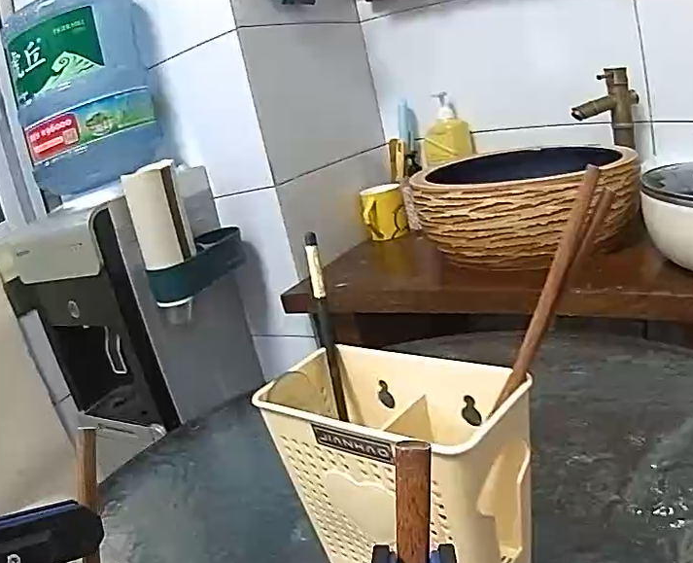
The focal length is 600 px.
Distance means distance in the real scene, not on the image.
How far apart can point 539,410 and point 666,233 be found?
37.7 cm

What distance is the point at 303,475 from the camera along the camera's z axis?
0.332m

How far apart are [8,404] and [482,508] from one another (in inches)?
45.02

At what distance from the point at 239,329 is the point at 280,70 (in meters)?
0.521

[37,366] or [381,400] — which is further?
[37,366]

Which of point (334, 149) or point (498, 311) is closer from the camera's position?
point (498, 311)

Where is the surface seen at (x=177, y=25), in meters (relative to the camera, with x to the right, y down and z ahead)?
(-0.326, -0.501, 1.047)

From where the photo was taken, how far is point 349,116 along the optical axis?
125.7 centimetres

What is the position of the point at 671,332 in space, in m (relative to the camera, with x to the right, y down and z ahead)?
(0.448, 0.055, 0.743)

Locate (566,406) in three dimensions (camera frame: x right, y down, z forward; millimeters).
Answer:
(205, 113, 523)

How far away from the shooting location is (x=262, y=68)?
3.438 ft

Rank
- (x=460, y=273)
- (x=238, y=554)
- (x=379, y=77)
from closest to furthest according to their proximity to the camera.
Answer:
(x=238, y=554) → (x=460, y=273) → (x=379, y=77)

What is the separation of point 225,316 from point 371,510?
3.014ft

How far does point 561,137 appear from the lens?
1.157m

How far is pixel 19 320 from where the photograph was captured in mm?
1130

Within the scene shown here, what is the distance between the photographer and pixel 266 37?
1.052 metres

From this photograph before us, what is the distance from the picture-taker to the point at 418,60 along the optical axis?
1.261 metres

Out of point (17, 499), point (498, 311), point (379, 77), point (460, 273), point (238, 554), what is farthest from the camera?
point (379, 77)

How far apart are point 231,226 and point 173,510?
69.9cm

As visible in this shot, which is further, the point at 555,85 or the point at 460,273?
the point at 555,85

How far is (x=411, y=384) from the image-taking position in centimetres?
34.1

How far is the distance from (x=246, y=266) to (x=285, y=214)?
0.502 ft

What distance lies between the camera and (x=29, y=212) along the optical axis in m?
1.190
